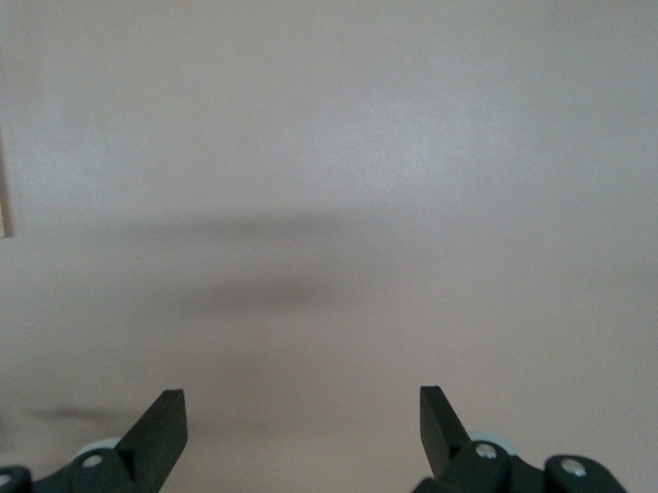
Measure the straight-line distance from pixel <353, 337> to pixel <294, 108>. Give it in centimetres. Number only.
31.9
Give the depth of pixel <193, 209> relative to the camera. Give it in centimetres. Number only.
53.8
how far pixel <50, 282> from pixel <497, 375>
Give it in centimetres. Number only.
64.8
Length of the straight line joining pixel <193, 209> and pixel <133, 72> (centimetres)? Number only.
19.0
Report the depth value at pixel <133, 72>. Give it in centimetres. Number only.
51.0
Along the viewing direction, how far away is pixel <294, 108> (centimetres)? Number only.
51.1
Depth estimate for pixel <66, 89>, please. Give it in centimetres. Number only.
51.6
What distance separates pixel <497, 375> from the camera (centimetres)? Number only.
56.1
